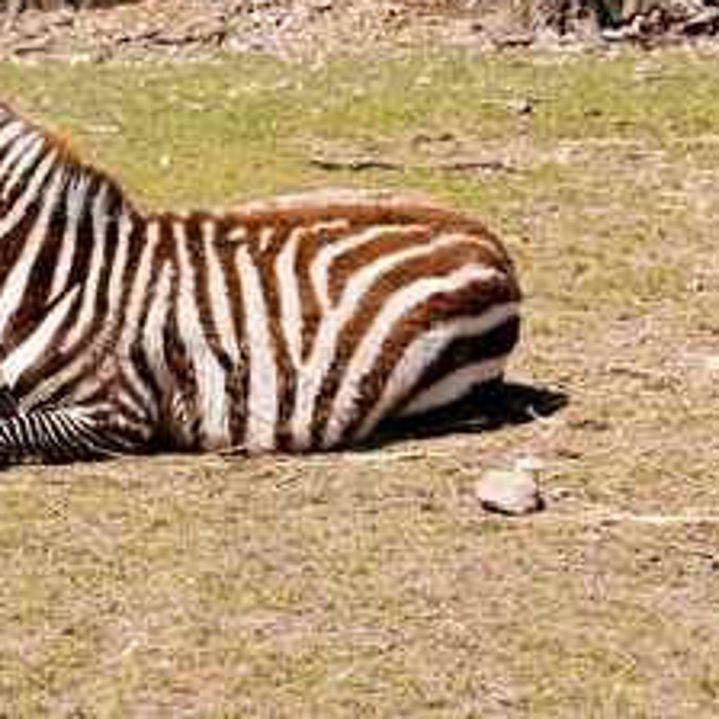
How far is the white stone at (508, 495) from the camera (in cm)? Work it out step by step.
Edges: (474, 494), (541, 494)
True size ≈ 23.1 cm
Apparent size = 541 - 474 = 67 px
Focal length ≈ 1720 px
Distance = focal length · true size / apparent size = 1720 · 23.1 / 67 = 593.0 cm
